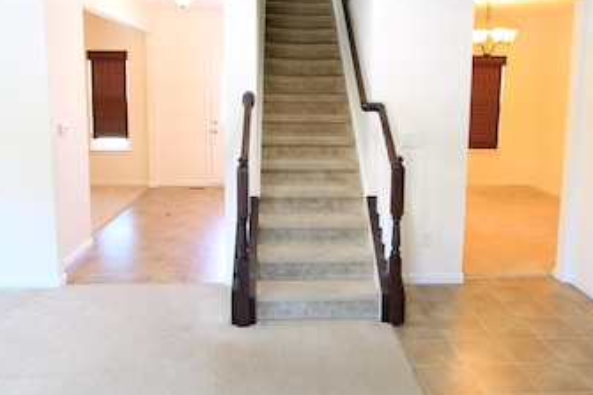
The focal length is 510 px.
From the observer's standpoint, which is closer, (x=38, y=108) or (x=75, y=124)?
(x=38, y=108)

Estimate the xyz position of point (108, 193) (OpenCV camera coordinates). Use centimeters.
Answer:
(-263, -8, 720)

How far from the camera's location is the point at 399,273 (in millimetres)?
3382

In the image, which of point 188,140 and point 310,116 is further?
point 188,140

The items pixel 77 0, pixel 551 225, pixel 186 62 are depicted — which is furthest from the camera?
pixel 186 62

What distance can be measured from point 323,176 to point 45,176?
6.95 ft

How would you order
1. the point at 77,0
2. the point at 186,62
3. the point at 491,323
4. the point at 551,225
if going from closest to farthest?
the point at 491,323 < the point at 77,0 < the point at 551,225 < the point at 186,62

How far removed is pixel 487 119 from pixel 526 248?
359cm

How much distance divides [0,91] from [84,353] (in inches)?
79.5

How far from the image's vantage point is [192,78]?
744 centimetres

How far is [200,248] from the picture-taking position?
4905 millimetres

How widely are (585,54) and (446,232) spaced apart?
5.67 feet

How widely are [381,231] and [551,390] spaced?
1444mm

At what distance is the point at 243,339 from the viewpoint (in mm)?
3196

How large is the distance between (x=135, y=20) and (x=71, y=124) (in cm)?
252

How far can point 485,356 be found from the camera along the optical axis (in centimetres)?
304

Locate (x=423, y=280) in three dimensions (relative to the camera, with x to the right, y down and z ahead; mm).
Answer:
(1007, 635, 4108)

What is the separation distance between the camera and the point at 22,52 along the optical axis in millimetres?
3622

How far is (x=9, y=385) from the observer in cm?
272

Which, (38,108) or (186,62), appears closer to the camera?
(38,108)

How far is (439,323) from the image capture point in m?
3.44

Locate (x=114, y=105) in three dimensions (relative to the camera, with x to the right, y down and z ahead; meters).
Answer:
(-2.69, -1.38, 7.43)

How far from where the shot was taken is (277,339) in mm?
3191
